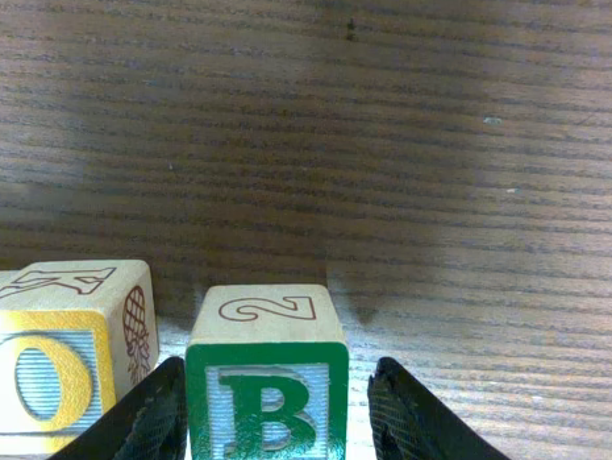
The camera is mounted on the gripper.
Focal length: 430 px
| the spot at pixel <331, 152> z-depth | 99 millimetres |
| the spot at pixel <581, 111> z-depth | 102 millimetres |
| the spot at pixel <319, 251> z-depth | 105 millimetres |
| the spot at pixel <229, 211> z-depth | 100 millimetres |
